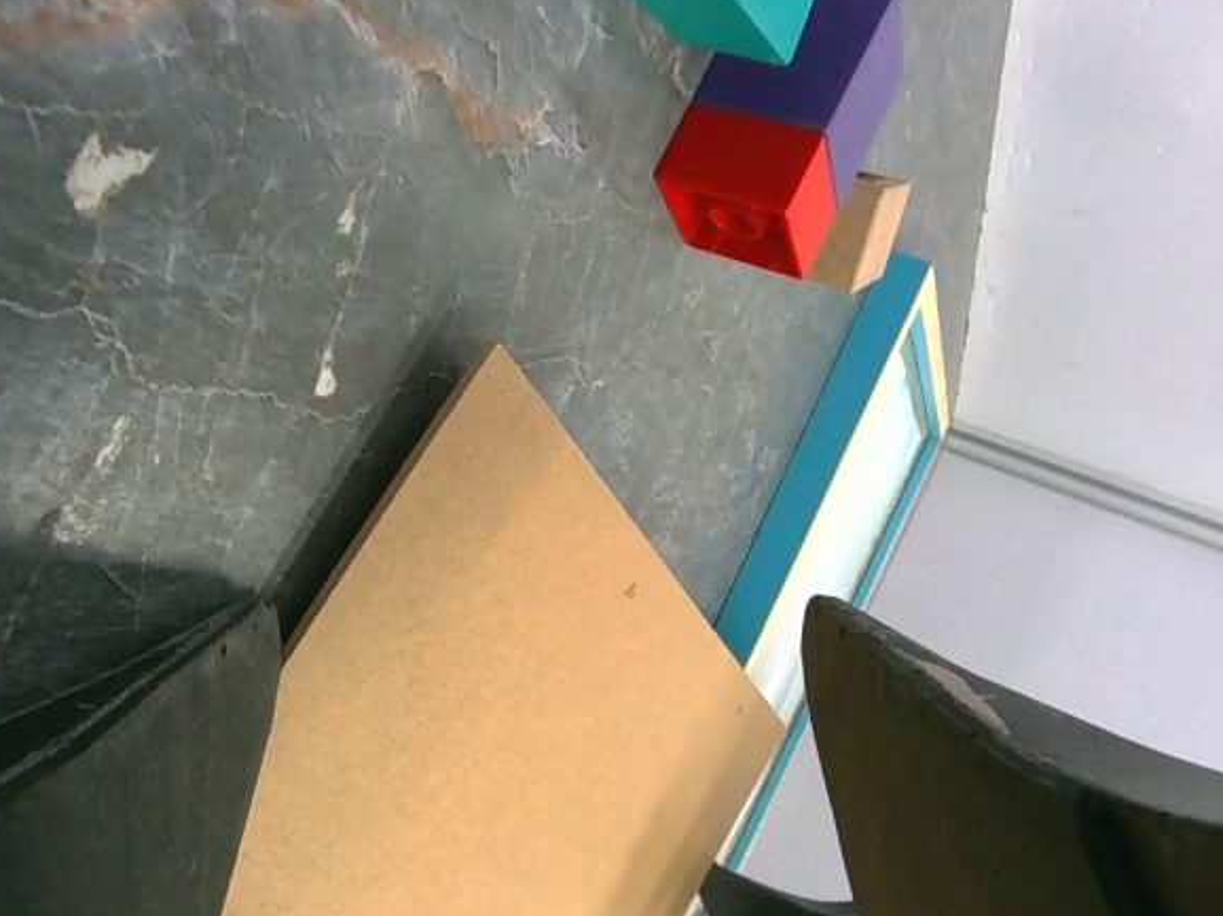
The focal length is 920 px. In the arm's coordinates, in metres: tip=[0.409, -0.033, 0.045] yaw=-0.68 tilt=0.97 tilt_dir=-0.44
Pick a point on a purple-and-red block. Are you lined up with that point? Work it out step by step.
Purple-and-red block: at (813, 100)
Spot straight below the gripper: (396, 545)
Error right in the image ~ 0.113 m
Error up in the image ~ 0.053 m
Image right, in the arm's axes = (cos(yaw), sin(yaw)) = (cos(-0.68), sin(-0.68)) = (0.778, -0.629)
Image up, in the arm's axes = (-sin(yaw), cos(yaw)) = (0.629, 0.778)
Move = error right * image right + error up * image up = 0.113 * (0.778, -0.629) + 0.053 * (0.629, 0.778) = (0.121, -0.030) m
Goal = tip + move = (0.409, -0.033) + (0.121, -0.030) = (0.530, -0.063) m
Distance to move = sqrt(0.121**2 + (-0.030)**2) = 0.125 m
Lined up (within 0.02 m)? 0.125 >= 0.02, so no
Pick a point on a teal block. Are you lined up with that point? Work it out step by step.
Teal block: at (745, 32)
Spot straight below the gripper: (396, 545)
Error right in the image ~ 0.086 m
Error up in the image ~ 0.070 m
Image right, in the arm's axes = (cos(yaw), sin(yaw)) = (cos(-0.68), sin(-0.68)) = (0.778, -0.629)
Image up, in the arm's axes = (-sin(yaw), cos(yaw)) = (0.629, 0.778)
Move = error right * image right + error up * image up = 0.086 * (0.778, -0.629) + 0.070 * (0.629, 0.778) = (0.111, 0.000) m
Goal = tip + move = (0.409, -0.033) + (0.111, 0.000) = (0.520, -0.033) m
Distance to move = sqrt(0.111**2 + 0.000**2) = 0.111 m
Lined up (within 0.02 m)? 0.111 >= 0.02, so no
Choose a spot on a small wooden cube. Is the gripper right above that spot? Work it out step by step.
Small wooden cube: at (864, 233)
Spot straight below the gripper: (396, 545)
Error right in the image ~ 0.169 m
Error up in the image ~ 0.004 m
Image right, in the arm's axes = (cos(yaw), sin(yaw)) = (cos(-0.68), sin(-0.68)) = (0.778, -0.629)
Image up, in the arm's axes = (-sin(yaw), cos(yaw)) = (0.629, 0.778)
Move = error right * image right + error up * image up = 0.169 * (0.778, -0.629) + 0.004 * (0.629, 0.778) = (0.134, -0.103) m
Goal = tip + move = (0.409, -0.033) + (0.134, -0.103) = (0.543, -0.136) m
Distance to move = sqrt(0.134**2 + (-0.103)**2) = 0.169 m
Lined up (within 0.02 m)? 0.169 >= 0.02, so no
